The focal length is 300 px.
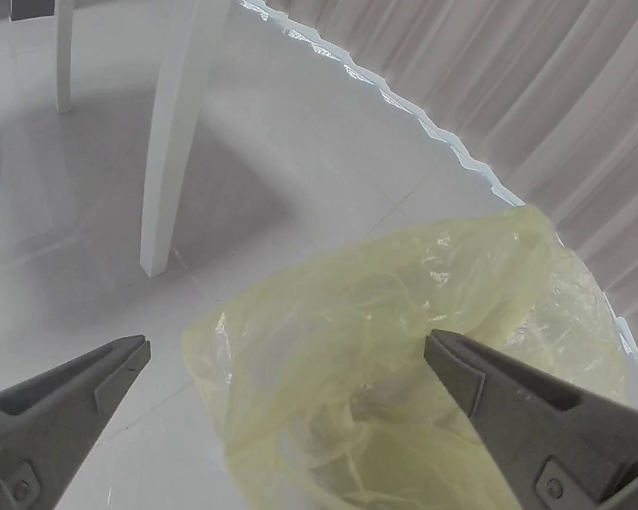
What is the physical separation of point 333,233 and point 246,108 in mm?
379

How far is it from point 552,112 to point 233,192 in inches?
45.68

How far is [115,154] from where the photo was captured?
40.7 cm

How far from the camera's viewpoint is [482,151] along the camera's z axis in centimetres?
110.5

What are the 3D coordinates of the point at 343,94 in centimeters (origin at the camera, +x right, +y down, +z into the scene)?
(9.9, -55.9, 97.5)

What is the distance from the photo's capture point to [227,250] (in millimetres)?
425

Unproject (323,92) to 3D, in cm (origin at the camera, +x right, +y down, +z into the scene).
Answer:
(2.4, -53.2, 90.9)

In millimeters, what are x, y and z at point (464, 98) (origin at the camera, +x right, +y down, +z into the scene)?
(592, -586, 1038)

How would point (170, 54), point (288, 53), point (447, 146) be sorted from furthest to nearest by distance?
point (447, 146) → point (288, 53) → point (170, 54)

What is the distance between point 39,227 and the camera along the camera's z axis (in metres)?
0.293

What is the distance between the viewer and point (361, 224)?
0.601 metres

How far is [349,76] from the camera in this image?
1.143 metres

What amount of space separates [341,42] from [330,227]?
3.756 ft

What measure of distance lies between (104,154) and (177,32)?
0.375 m

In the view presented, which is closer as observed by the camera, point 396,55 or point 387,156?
point 387,156

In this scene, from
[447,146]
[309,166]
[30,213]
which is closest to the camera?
[30,213]

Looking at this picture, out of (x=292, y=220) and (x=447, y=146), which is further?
(x=447, y=146)

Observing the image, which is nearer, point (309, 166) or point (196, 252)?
point (196, 252)

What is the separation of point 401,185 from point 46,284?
76.0 cm

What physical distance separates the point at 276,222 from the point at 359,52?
1102mm

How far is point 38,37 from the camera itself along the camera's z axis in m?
0.430

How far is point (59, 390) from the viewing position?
0.053 metres

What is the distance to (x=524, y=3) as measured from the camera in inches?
28.76
